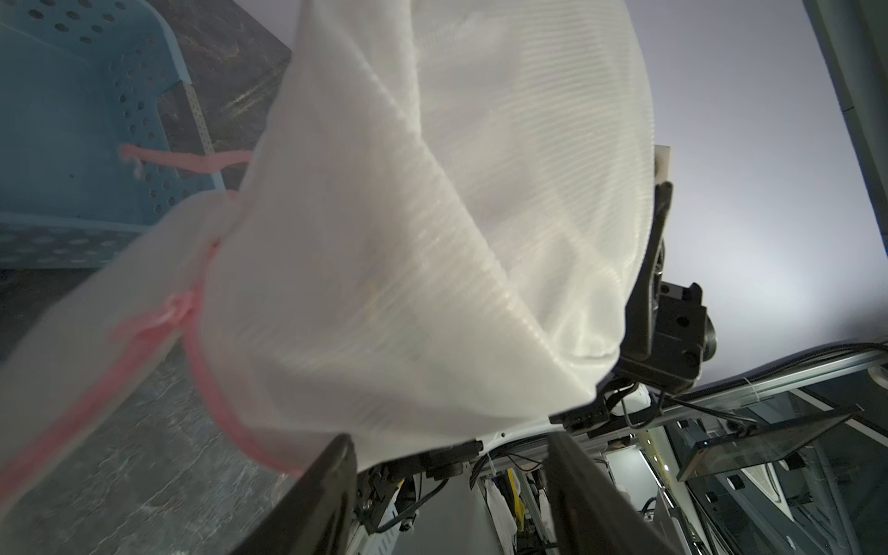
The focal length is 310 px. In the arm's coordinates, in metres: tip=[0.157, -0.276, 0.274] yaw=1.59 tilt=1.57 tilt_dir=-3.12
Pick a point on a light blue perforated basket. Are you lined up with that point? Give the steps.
Light blue perforated basket: pixel (94, 74)
Where the gripper would land if lowered straight down: below the picture
Offset right in the picture ≈ -0.249 m
Offset up in the picture ≈ 0.270 m
Picture right, in the arm's axes = (cos(yaw), sin(yaw)) = (cos(1.59), sin(1.59)) = (-0.019, 1.000)
Picture up, in the arm's axes = (-sin(yaw), cos(yaw)) = (-1.000, -0.019)
Move = offset right * picture right + offset up * picture up = -0.249 * (-0.019, 1.000) + 0.270 * (-1.000, -0.019) = (-0.265, -0.254) m
Goal = tip + move = (0.157, -0.276) + (-0.265, -0.254) = (-0.108, -0.530) m
Length of the move = sqrt((-0.265)^2 + (-0.254)^2) = 0.367 m
Lined up (within 0.02 m)? 0.367 >= 0.02, so no
